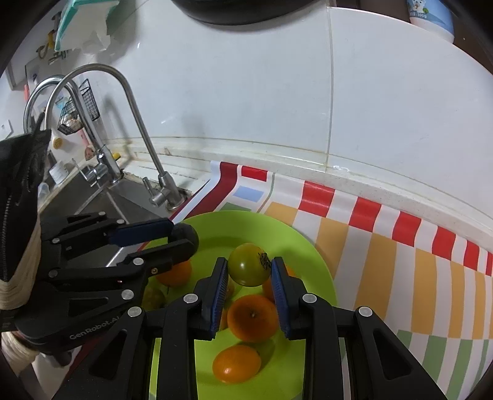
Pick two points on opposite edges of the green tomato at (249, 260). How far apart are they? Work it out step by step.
True size ≈ 2.9 cm
Edges: (249, 242), (249, 287)
Size in the image = 287 - 242 = 45 px
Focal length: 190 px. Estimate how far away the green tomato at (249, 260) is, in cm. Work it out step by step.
Distance = focal length * true size / size in the image = 190 * 2.9 / 45 = 12.2 cm
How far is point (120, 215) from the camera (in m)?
0.320
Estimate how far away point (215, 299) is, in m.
0.081
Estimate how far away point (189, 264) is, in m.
0.174
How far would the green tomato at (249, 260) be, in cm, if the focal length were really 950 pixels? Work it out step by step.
Distance = focal length * true size / size in the image = 950 * 2.9 / 45 = 61.2 cm
